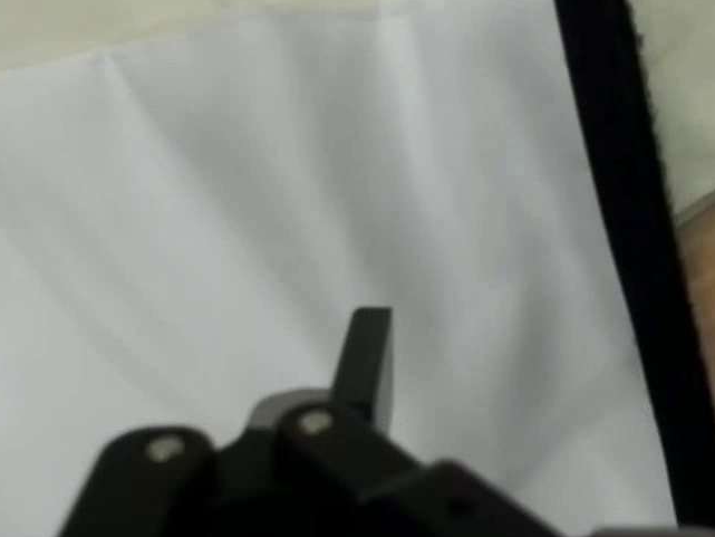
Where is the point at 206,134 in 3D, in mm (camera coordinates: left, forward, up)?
(38, 215, 34)

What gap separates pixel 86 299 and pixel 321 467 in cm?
14.6

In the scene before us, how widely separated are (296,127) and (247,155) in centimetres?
1.5

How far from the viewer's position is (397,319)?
20.8cm

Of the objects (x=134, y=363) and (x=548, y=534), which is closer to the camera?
(x=548, y=534)

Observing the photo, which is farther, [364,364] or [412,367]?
[412,367]

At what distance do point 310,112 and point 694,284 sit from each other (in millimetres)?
103

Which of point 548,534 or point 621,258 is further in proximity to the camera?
point 621,258

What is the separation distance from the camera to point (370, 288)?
0.21 m

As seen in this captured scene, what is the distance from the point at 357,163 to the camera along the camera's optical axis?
0.670 ft

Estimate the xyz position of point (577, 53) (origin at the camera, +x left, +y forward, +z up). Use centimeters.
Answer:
(-4.7, 17.1, 4.7)

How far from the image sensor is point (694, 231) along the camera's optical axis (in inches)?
7.29

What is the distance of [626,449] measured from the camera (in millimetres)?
198

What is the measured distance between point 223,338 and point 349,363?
97 millimetres

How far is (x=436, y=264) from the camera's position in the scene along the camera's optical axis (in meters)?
0.20

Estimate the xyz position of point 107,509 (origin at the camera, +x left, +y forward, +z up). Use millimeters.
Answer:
(28, 99, -27)

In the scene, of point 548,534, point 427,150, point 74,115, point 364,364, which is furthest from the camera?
point 74,115

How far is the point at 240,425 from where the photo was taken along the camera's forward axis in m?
0.23

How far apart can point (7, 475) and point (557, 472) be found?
0.515 feet

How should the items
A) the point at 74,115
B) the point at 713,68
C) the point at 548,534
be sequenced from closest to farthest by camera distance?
the point at 548,534 → the point at 713,68 → the point at 74,115

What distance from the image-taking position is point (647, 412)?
7.66 inches

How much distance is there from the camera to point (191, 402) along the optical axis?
0.23m

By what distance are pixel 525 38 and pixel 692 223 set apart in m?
0.06
